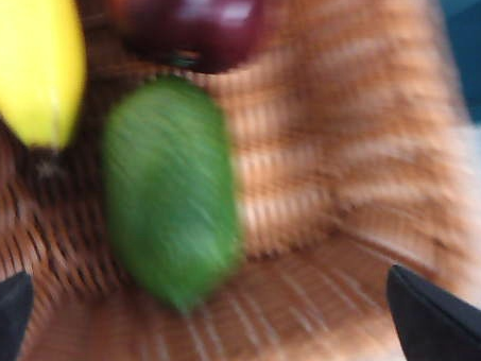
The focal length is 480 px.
- Which way in the image would the yellow banana need to slide to cover the avocado, right or left?
a: left
b: right
- b: right
- Does moving the wicker basket located at (342, 124) to the image centre require decreasing its x-coordinate?
a: no
b: yes
- b: yes
- To put a marker next to the avocado on the side nearest the yellow banana, should it go on the left or right of the avocado in the photo?
a: right
b: left
- b: left
- Working up from the photo's lower edge, would the avocado be met sooner than the yellow banana?
a: no
b: yes
- b: yes
